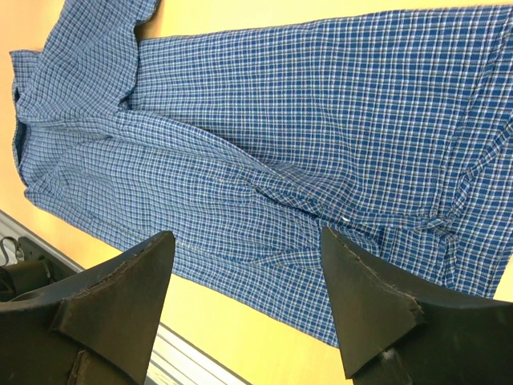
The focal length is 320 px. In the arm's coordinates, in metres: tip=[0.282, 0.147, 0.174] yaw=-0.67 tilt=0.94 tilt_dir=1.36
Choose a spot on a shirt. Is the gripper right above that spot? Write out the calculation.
Shirt: pixel (280, 120)
Where the gripper would land: (335, 208)
Error right in the image ~ -0.051 m
Error up in the image ~ 0.076 m
Image right, in the arm's axes = (cos(yaw), sin(yaw)) = (cos(-0.67), sin(-0.67)) = (0.784, -0.621)
Image up, in the arm's axes = (-sin(yaw), cos(yaw)) = (0.621, 0.784)
Move = error right * image right + error up * image up = -0.051 * (0.784, -0.621) + 0.076 * (0.621, 0.784) = (0.007, 0.091) m
New position = tip + move = (0.282, 0.147) + (0.007, 0.091) = (0.289, 0.238) m
Distance to move = sqrt(0.007**2 + 0.091**2) = 0.091 m
Lined up (within 0.02 m)? 0.091 >= 0.02, so no
